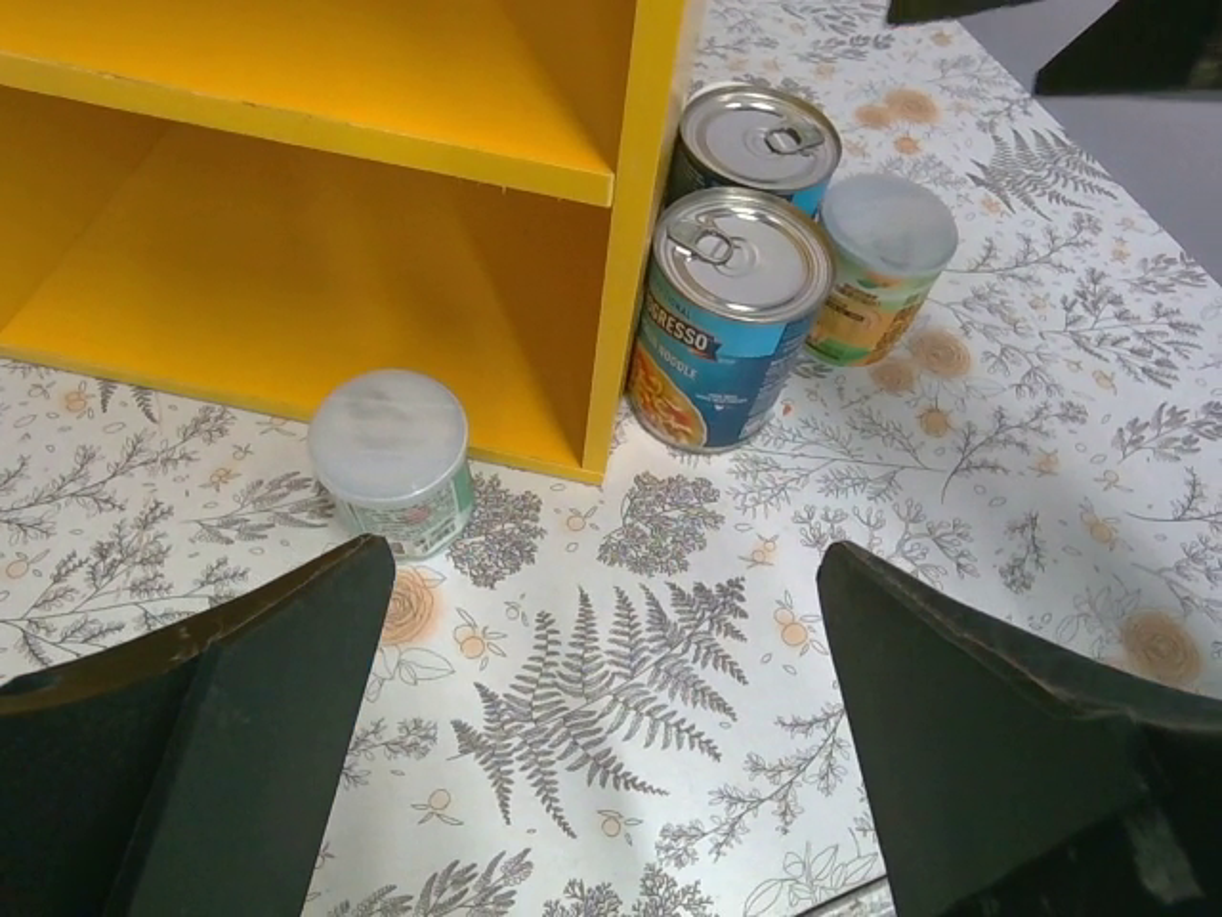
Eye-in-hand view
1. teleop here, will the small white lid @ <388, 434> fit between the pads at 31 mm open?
No.
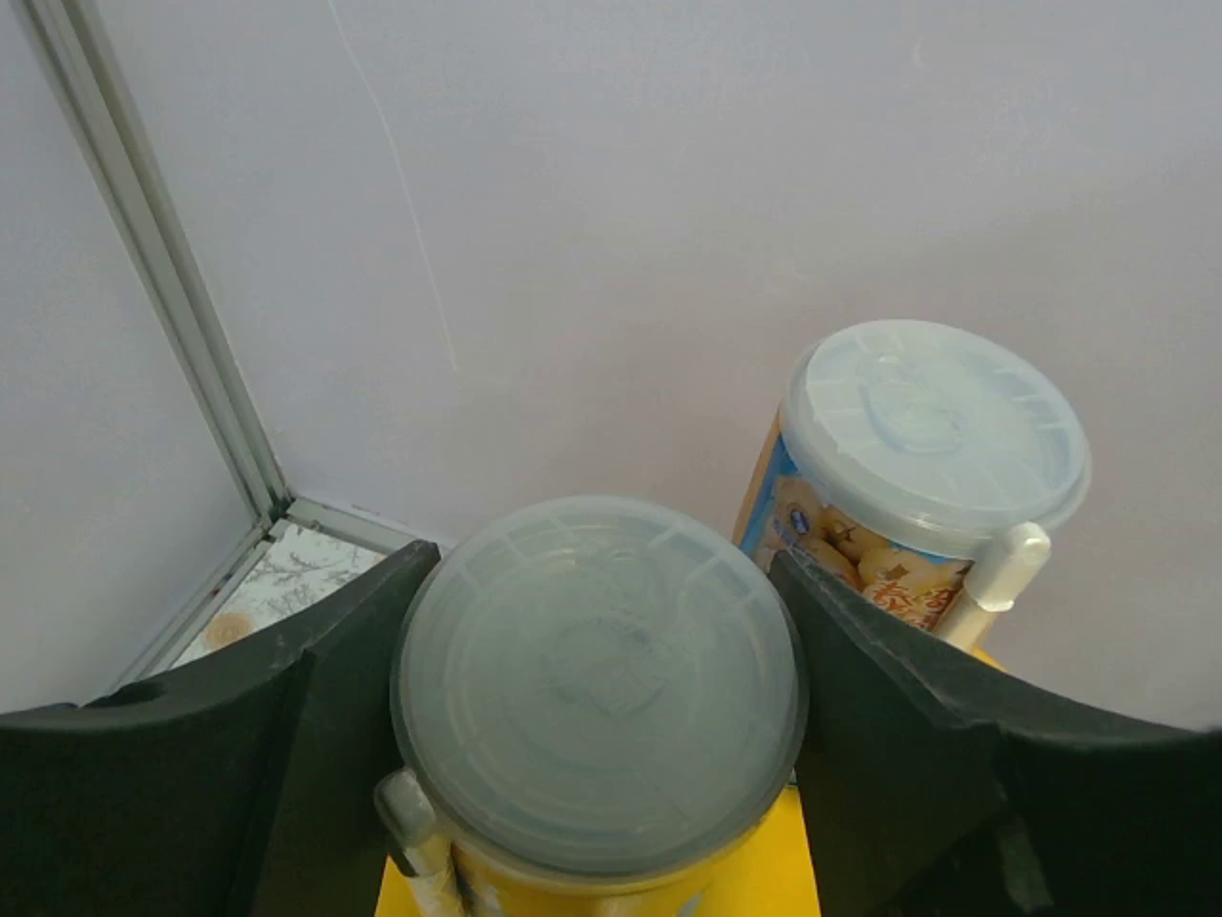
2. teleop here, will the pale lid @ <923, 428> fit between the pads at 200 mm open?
Yes.
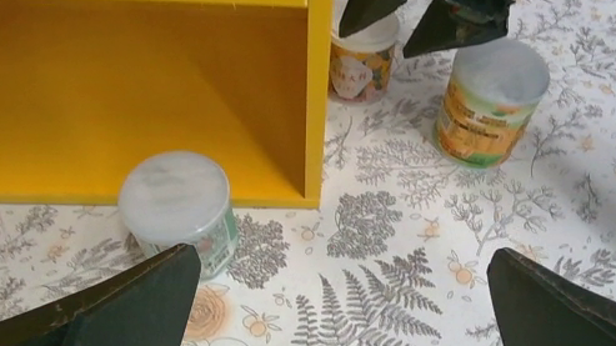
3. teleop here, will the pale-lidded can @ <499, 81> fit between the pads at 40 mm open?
No.
